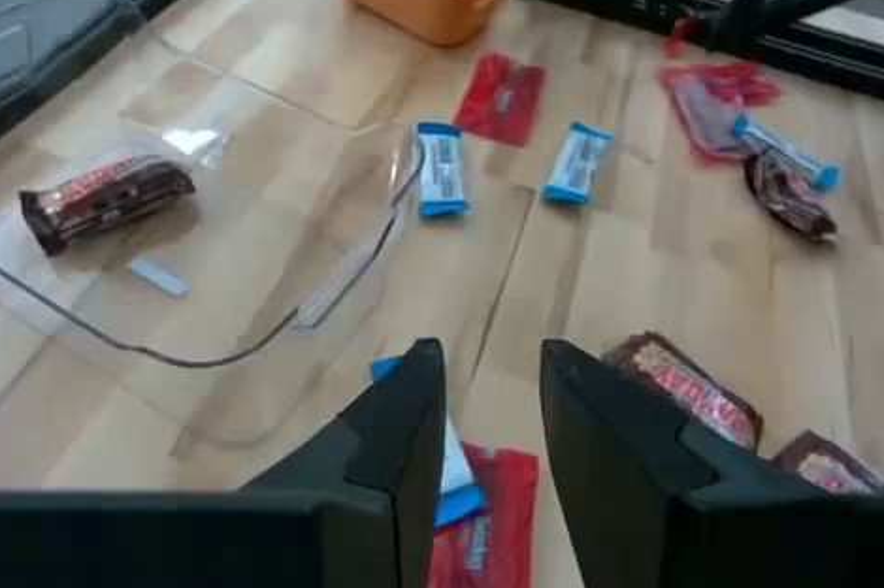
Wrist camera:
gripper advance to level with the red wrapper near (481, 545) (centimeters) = 13
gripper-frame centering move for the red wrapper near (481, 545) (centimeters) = 1 to the right and 17 down
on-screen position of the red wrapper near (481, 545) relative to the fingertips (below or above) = below
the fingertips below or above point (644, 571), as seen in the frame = above
